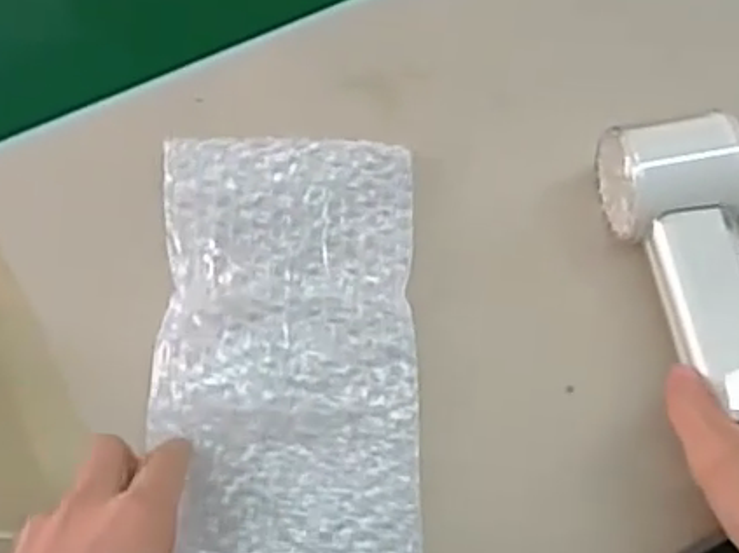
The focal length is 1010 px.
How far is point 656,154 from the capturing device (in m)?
0.47

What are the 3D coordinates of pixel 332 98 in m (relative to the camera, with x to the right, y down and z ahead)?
(-0.019, -0.094, 0.534)

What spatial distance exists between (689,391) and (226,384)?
0.673 feet

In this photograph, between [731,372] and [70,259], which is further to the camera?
[70,259]

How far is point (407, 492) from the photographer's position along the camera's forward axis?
0.45m

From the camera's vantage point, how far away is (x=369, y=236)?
0.50 meters

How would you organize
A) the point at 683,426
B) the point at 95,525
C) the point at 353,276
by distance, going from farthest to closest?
1. the point at 353,276
2. the point at 683,426
3. the point at 95,525

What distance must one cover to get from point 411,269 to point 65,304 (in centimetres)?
17.0

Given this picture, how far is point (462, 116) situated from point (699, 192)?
5.02 inches

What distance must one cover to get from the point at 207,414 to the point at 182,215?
10.2 cm

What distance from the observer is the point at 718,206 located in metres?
0.47

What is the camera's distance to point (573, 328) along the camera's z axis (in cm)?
48.5

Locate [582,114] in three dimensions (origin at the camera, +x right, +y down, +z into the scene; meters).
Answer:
(0.113, -0.086, 0.536)

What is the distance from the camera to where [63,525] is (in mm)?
357

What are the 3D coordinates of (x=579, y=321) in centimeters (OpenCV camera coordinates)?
(10.1, 2.2, 48.6)

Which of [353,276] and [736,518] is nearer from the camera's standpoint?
[736,518]

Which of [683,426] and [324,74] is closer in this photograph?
[683,426]

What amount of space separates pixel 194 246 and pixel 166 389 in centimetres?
7.3

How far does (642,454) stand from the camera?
0.46m

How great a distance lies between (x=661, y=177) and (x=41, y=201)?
303 millimetres

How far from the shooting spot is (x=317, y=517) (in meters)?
0.44

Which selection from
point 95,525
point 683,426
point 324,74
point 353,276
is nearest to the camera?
point 95,525

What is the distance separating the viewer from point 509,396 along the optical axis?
18.61 inches
